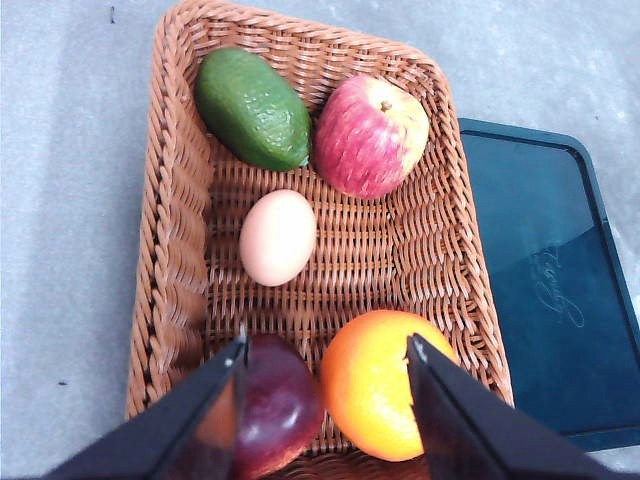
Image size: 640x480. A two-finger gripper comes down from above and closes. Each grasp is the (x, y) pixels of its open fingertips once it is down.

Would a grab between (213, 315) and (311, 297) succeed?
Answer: No

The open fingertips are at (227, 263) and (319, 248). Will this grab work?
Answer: Yes

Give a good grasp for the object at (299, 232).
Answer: [[219, 237], [321, 252]]

